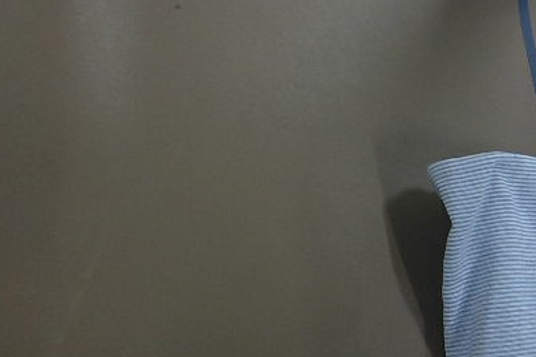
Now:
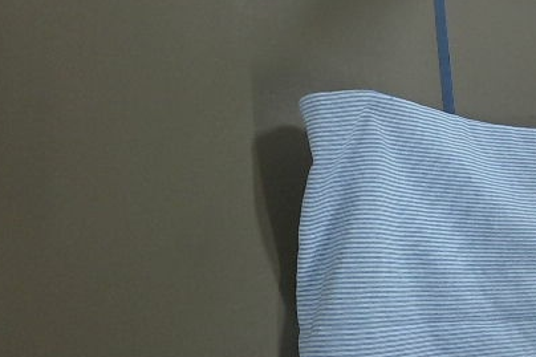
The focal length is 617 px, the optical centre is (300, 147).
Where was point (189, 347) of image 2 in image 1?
out of view
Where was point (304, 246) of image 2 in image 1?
[449, 304]
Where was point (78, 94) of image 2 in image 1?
[231, 180]
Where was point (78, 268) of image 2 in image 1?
[252, 343]
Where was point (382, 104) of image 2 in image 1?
[508, 162]
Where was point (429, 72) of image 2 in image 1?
[533, 122]
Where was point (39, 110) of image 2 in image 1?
[200, 198]
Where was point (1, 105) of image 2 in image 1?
[169, 197]
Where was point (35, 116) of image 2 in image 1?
[197, 204]
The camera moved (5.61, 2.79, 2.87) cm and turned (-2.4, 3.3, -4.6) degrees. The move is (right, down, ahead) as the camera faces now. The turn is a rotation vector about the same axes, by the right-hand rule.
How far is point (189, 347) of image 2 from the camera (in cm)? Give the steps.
Same point in image 1: out of view, so can't triangulate
Depth ≈ 31.2 cm
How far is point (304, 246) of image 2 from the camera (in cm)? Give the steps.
Same point in image 1: (449, 304)
Lens distortion: small
With the camera's turn undone = (449, 304) rotated by (2.4, -3.3, 4.6) degrees = (399, 285)
Parallax in x = 399 − 304 = 95 px
Pixels from centre = 399 − 300 = 99 px
Depth = (focal length × move right − pixels from centre × move ahead) / parallax = (617 × 5.61 − 99 × 2.87) / 95 = (3461.37 − 284.13) / 95 = 3177.24 / 95 = 33.4 cm
